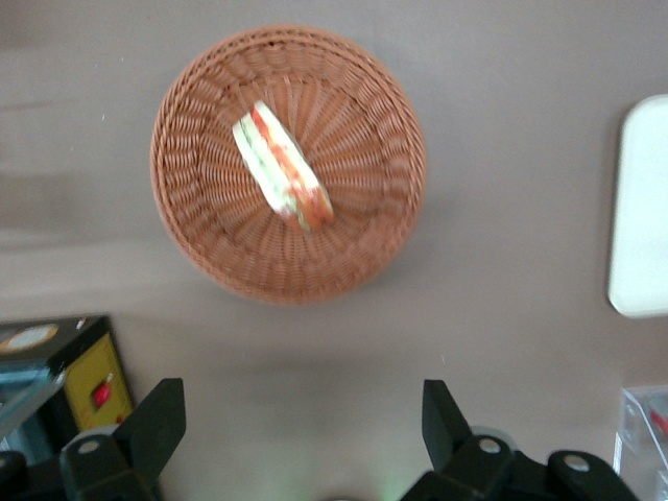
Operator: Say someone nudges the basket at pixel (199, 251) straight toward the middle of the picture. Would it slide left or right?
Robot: right
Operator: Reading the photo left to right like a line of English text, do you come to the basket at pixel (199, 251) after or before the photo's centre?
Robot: before
